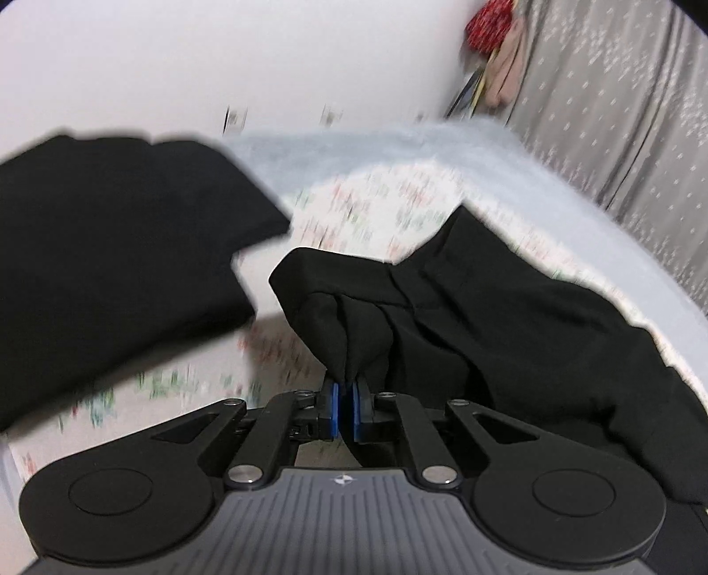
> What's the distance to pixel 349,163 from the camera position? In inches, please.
17.5in
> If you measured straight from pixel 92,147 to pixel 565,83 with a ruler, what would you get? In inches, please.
93.0in
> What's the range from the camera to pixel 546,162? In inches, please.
67.6in
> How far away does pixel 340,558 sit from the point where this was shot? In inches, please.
1.5in
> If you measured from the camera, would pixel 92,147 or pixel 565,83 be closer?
pixel 92,147
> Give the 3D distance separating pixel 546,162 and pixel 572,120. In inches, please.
14.5in
